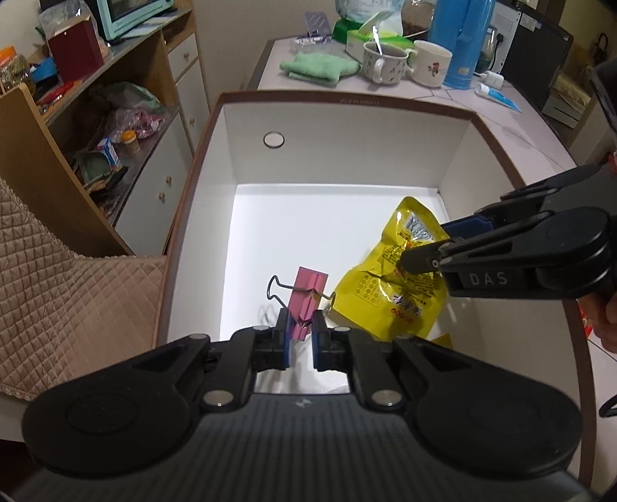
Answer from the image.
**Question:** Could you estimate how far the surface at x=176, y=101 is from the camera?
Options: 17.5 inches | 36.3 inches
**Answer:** 36.3 inches

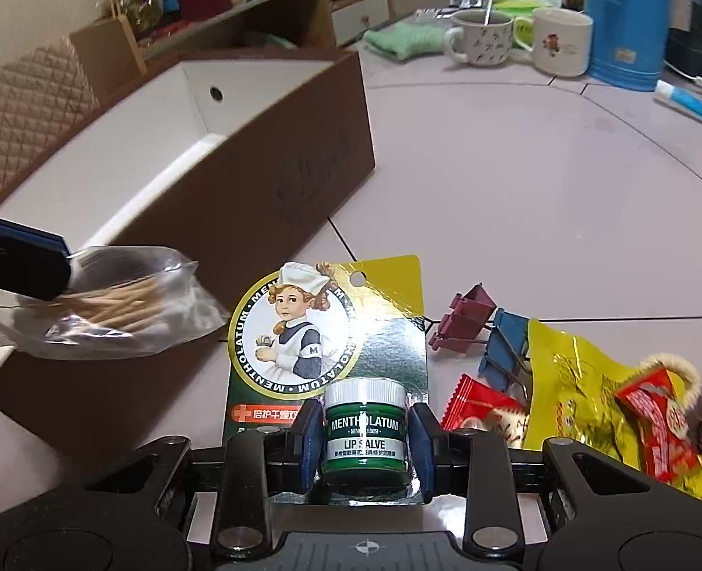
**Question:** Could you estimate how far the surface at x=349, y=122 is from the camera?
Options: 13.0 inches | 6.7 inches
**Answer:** 13.0 inches

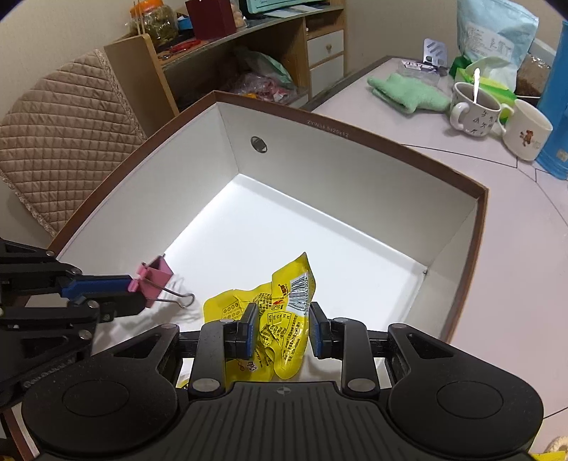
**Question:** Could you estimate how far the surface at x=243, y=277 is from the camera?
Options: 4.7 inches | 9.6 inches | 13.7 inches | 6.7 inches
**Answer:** 9.6 inches

